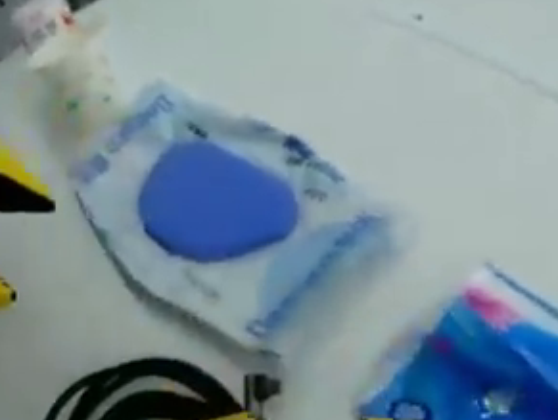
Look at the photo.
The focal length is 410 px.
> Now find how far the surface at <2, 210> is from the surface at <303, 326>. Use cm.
Around 15.5 centimetres.
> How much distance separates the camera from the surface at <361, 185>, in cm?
Looks like 24.1 centimetres.
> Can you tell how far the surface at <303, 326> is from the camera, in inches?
Close to 6.5 inches.
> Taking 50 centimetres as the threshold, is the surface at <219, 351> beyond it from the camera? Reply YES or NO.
NO
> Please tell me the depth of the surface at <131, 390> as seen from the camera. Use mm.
The camera is 180 millimetres from the surface at <131, 390>.
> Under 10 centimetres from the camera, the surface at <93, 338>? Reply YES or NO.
NO
